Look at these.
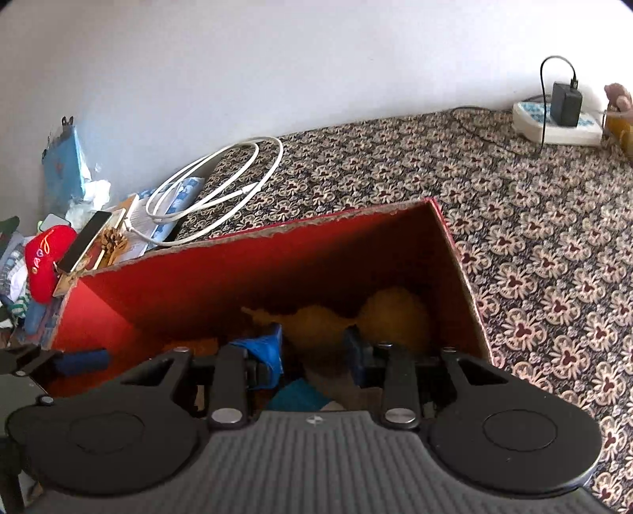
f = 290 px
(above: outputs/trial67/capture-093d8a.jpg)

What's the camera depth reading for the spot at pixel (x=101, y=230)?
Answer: The depth of the spot at pixel (x=101, y=230) is 461 mm.
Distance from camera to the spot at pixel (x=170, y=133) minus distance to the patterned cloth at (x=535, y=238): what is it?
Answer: How much farther the spot at pixel (x=170, y=133) is than the patterned cloth at (x=535, y=238) from the camera: 267 mm.
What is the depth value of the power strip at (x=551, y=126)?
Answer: Looking through the camera, the power strip at (x=551, y=126) is about 304 mm away.
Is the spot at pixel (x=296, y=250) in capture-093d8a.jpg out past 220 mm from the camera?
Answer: no
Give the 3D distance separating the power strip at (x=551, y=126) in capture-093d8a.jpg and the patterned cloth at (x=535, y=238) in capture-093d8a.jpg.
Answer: Measured point to point, the power strip at (x=551, y=126) in capture-093d8a.jpg and the patterned cloth at (x=535, y=238) in capture-093d8a.jpg are 227 mm apart.
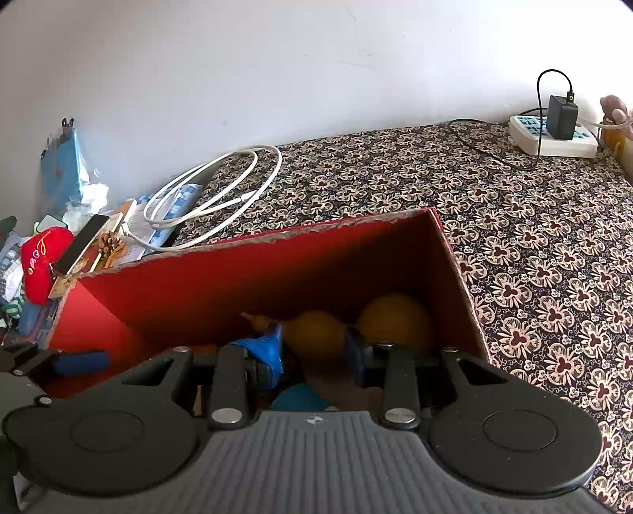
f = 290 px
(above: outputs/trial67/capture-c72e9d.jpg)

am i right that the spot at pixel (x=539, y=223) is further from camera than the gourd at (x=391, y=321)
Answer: yes
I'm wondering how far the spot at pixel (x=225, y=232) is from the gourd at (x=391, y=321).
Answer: The distance from the gourd at (x=391, y=321) to the spot at pixel (x=225, y=232) is 278 mm.
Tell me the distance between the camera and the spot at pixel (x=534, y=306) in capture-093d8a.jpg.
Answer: From where the picture was taken, the spot at pixel (x=534, y=306) in capture-093d8a.jpg is about 204 mm away.
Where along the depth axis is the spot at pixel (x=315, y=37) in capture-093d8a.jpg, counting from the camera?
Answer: Looking through the camera, the spot at pixel (x=315, y=37) in capture-093d8a.jpg is about 395 mm away.
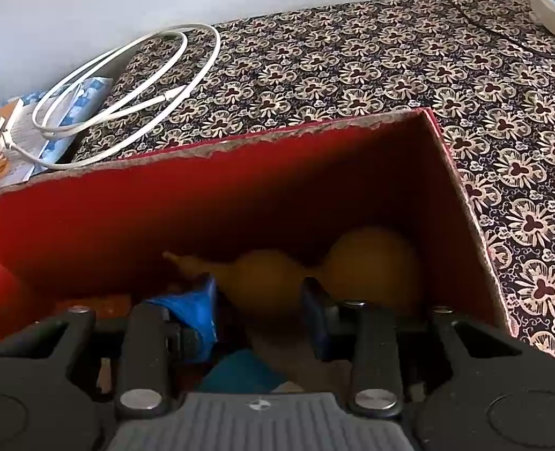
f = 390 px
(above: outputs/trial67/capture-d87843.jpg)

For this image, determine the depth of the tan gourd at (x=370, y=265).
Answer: In camera coordinates, the tan gourd at (x=370, y=265) has a depth of 178 mm.
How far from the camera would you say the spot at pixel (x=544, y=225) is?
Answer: In this image, the depth of the spot at pixel (x=544, y=225) is roughly 229 mm.
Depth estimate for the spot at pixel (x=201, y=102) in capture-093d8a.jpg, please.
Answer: The z-distance from the camera to the spot at pixel (x=201, y=102) in capture-093d8a.jpg is 474 mm.
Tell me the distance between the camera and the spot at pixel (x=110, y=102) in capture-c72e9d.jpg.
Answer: The distance from the camera to the spot at pixel (x=110, y=102) in capture-c72e9d.jpg comes out to 459 mm.
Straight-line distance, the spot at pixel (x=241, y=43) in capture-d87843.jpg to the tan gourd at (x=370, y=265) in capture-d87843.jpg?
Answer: Straight-line distance, the spot at pixel (x=241, y=43) in capture-d87843.jpg to the tan gourd at (x=370, y=265) in capture-d87843.jpg: 372 mm.
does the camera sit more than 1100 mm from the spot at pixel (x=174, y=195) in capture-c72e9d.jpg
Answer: no
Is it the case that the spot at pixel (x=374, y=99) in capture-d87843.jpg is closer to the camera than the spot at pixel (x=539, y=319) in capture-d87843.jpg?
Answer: no
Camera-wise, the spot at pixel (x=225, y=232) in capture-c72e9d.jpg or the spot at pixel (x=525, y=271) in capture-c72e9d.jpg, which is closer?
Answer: Of the spot at pixel (x=225, y=232) in capture-c72e9d.jpg and the spot at pixel (x=525, y=271) in capture-c72e9d.jpg, nearest the camera position is the spot at pixel (x=525, y=271) in capture-c72e9d.jpg.
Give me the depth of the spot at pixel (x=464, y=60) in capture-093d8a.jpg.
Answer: Looking through the camera, the spot at pixel (x=464, y=60) in capture-093d8a.jpg is about 388 mm away.
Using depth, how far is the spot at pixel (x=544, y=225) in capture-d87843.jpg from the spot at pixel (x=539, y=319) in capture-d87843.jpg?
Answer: The real-world distance between the spot at pixel (x=544, y=225) in capture-d87843.jpg and the spot at pixel (x=539, y=319) in capture-d87843.jpg is approximately 69 mm.
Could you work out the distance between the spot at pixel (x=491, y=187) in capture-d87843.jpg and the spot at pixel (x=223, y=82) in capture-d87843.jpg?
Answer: Taking depth into account, the spot at pixel (x=491, y=187) in capture-d87843.jpg and the spot at pixel (x=223, y=82) in capture-d87843.jpg are 288 mm apart.
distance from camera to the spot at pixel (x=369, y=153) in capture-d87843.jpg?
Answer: The depth of the spot at pixel (x=369, y=153) in capture-d87843.jpg is 161 mm.
